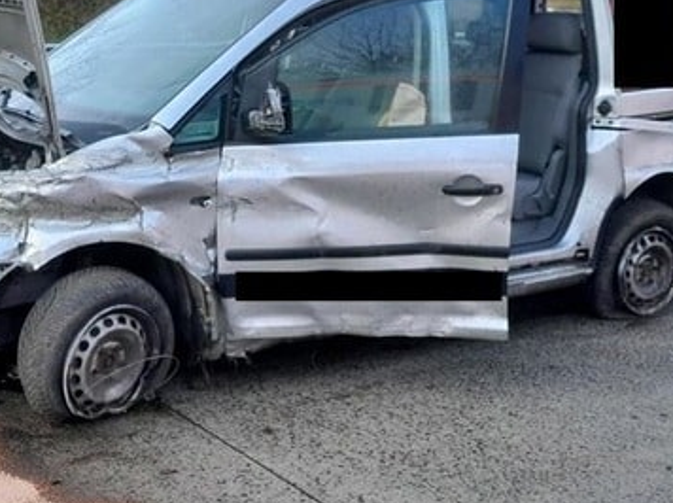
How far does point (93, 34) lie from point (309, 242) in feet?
5.40

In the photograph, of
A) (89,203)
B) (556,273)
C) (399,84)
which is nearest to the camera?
(89,203)

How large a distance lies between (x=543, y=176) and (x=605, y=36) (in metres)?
0.76

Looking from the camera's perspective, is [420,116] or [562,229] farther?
[562,229]

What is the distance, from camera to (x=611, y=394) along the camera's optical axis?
173 inches

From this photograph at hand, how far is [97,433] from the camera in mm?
3597

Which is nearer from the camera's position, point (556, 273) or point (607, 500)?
point (607, 500)

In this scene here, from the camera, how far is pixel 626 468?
375 cm

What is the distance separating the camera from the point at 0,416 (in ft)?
12.0

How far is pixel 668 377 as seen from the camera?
4638 mm

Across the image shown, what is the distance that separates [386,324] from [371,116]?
2.83ft

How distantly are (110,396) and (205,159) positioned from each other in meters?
0.95

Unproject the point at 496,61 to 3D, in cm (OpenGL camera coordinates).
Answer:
(69, 82, -426)

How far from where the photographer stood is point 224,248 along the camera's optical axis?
3.72 metres

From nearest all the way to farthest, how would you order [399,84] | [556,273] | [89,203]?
[89,203] → [399,84] → [556,273]

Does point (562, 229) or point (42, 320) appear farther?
point (562, 229)

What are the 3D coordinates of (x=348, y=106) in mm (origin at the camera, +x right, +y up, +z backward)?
(49, 584, -3935)

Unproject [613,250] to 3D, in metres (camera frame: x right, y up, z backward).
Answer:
(1.38, 0.01, -5.10)

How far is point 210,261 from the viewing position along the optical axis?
3.71 meters

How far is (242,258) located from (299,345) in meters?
0.96

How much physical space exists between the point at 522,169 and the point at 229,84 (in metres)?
2.16

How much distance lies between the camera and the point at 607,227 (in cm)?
508

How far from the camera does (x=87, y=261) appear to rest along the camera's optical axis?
3.59 m
